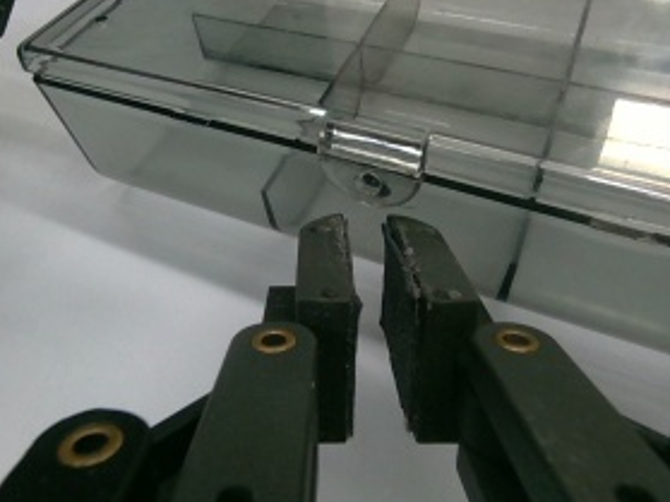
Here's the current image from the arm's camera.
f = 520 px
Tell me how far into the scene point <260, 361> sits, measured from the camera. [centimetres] 6.1
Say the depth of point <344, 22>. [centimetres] 19.7
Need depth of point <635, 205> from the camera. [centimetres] 8.2
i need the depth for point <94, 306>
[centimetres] 13.6
